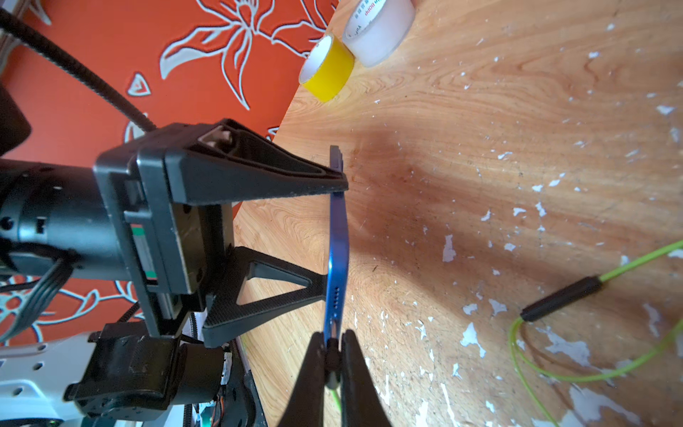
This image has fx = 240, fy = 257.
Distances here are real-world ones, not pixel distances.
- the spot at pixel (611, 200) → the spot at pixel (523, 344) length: 3 in.
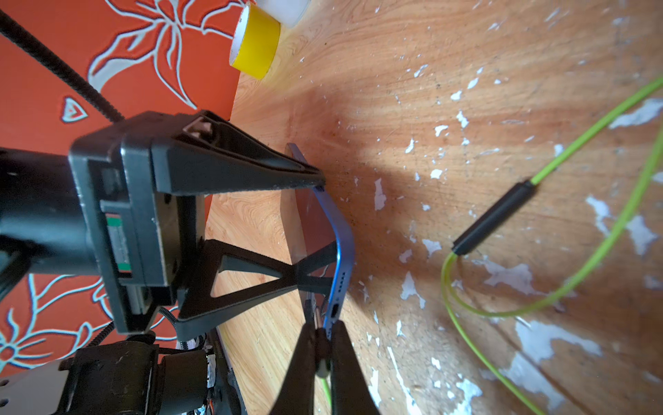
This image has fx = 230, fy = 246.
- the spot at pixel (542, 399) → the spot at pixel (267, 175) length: 5 in.
